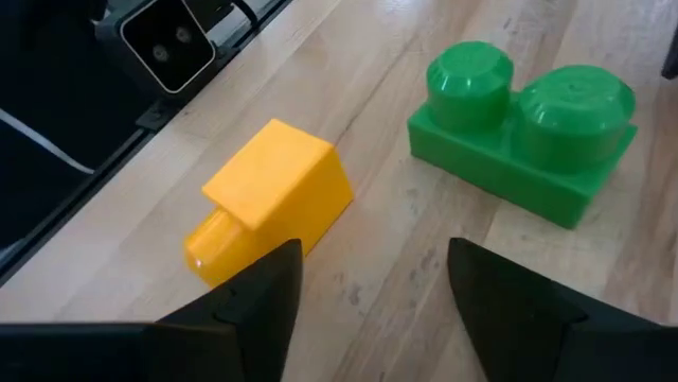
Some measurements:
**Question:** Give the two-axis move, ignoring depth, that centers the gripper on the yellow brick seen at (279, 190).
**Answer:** left 0.030m; up 0.019m

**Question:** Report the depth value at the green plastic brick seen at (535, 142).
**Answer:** 0.096m

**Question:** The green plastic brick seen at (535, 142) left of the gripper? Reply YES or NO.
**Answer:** NO

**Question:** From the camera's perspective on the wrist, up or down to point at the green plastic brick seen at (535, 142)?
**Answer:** up

